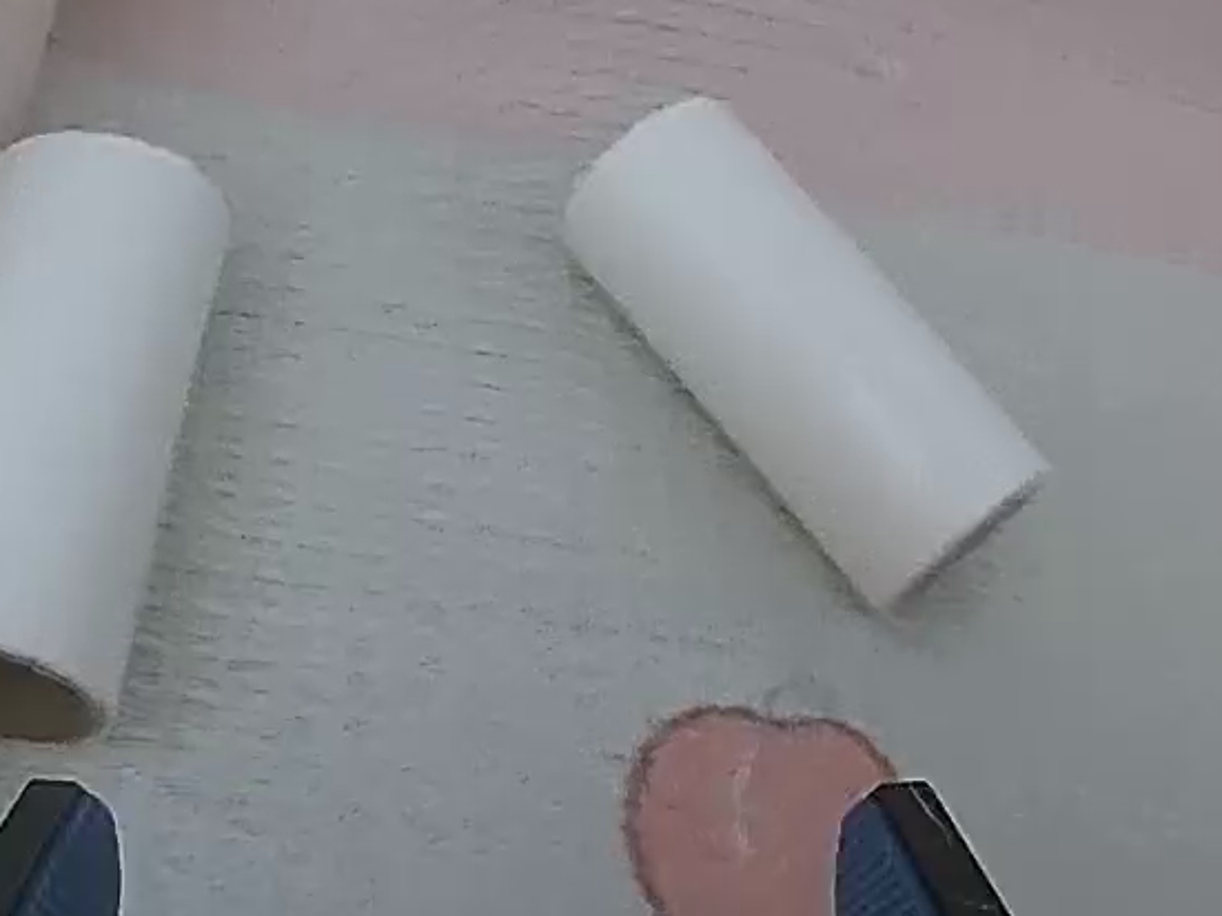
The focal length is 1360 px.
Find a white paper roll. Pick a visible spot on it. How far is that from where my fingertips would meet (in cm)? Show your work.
Where the fingertips would meet: pixel (512, 817), depth ≈ 13.1 cm
White paper roll: pixel (790, 336), depth ≈ 25.6 cm
Ahead = object depth − fingertip depth = 25.6 − 13.1 = 12.5 cm
Right of the fingertips ≈ 5.3 cm
Down from the fingertips ≈ -5.9 cm
Distance = √(ahead² + right² + down²) = √(12.5² + 5.3² + (-5.9)²) = 14.8 cm
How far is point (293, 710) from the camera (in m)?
0.234
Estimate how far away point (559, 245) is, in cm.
30.8
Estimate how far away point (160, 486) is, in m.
0.222
